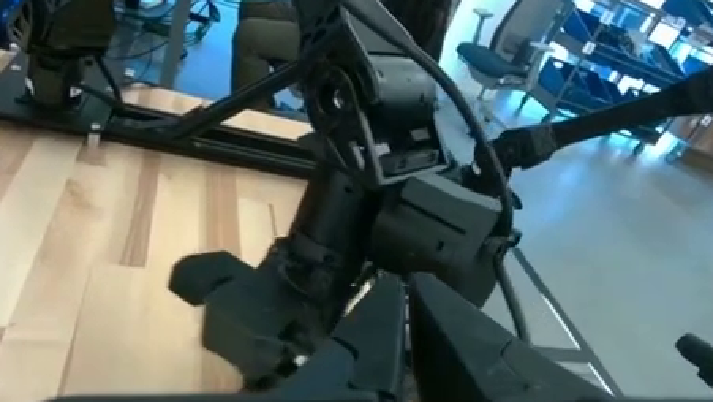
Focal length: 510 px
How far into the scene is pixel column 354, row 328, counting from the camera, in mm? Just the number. 78
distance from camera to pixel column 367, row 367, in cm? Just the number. 6.5
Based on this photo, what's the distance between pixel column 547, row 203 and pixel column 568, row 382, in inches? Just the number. 140.4
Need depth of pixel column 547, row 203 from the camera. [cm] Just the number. 340.1
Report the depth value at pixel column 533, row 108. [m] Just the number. 4.434
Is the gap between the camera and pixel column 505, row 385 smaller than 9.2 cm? Yes.
